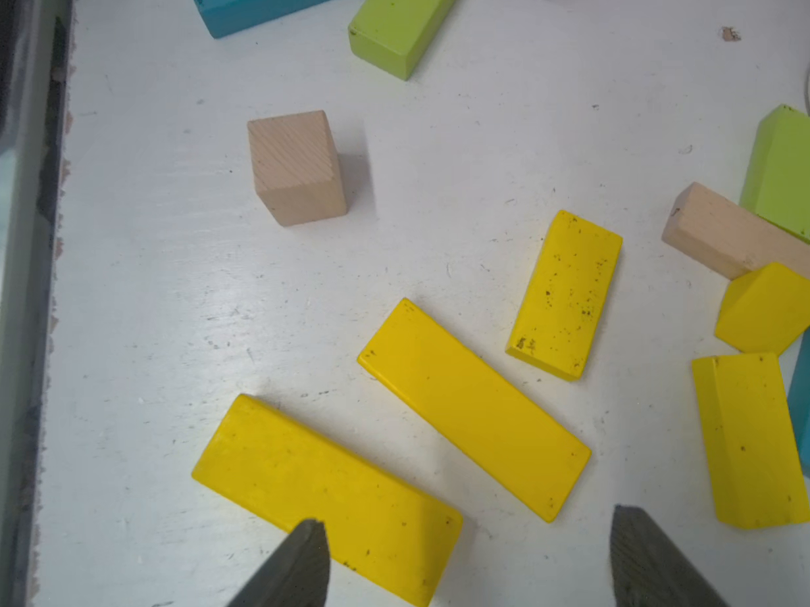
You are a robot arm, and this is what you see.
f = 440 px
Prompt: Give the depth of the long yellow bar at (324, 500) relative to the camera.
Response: roughly 15.1 centimeters

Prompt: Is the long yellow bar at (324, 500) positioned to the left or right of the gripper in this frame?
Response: left

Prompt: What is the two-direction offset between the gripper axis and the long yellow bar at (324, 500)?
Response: left by 4.3 centimeters / down by 4.2 centimeters

